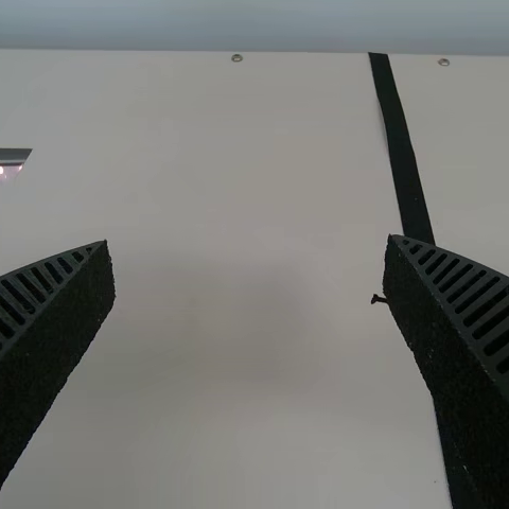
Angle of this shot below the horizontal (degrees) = 53
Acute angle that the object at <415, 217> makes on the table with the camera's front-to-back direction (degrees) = 7
